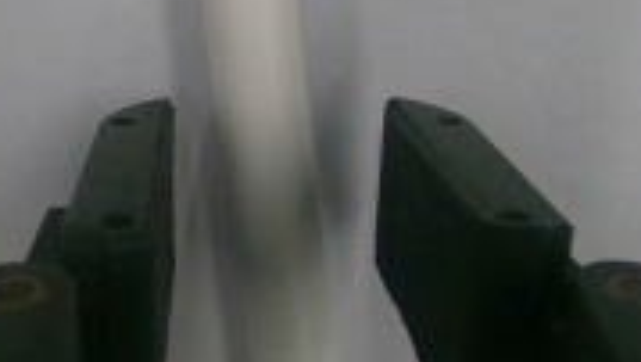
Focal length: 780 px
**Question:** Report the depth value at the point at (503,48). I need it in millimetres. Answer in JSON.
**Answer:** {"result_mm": 121}

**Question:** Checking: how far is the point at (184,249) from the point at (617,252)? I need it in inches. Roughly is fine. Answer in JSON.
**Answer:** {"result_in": 3}

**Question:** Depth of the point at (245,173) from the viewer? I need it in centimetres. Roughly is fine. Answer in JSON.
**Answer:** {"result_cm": 11}

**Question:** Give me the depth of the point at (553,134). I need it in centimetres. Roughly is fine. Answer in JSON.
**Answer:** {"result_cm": 13}

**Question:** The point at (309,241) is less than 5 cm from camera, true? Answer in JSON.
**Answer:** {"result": false}

